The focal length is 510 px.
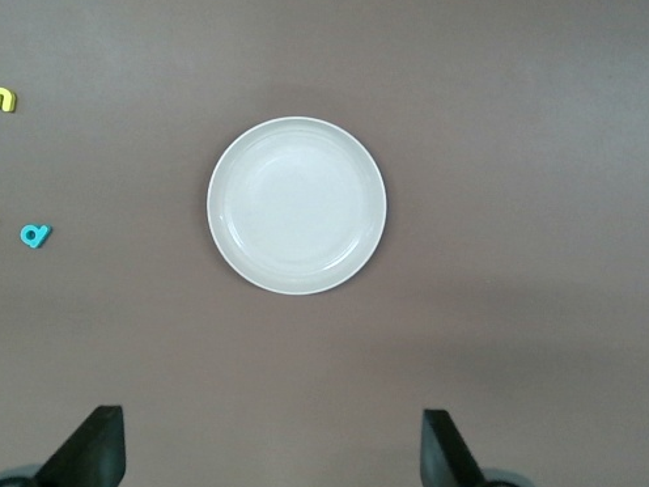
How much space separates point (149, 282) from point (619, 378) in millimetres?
587

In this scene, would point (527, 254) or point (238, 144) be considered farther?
point (527, 254)

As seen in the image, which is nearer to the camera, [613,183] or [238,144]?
[238,144]

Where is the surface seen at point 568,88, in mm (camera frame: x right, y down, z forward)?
(273, -174, 568)

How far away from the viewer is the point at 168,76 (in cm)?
55.4

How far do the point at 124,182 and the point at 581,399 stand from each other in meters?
0.614

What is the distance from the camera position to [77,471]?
0.119 m

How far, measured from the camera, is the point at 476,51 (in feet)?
1.831

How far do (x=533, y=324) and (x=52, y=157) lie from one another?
23.55 inches

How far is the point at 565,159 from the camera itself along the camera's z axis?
583 millimetres

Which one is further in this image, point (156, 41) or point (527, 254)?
point (527, 254)

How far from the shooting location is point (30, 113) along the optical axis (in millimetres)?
557

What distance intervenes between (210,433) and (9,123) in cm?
43.9

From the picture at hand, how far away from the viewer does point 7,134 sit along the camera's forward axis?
0.560 meters

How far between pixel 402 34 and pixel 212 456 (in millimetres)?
556

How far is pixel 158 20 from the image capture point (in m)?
0.542

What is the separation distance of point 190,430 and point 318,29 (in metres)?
0.504

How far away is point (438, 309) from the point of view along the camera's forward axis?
0.612 meters

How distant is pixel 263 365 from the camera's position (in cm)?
62.1

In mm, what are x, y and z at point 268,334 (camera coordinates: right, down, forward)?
(-67, 110, 614)

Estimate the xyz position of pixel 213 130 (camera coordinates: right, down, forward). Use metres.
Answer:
(-0.125, -0.128, 0.566)
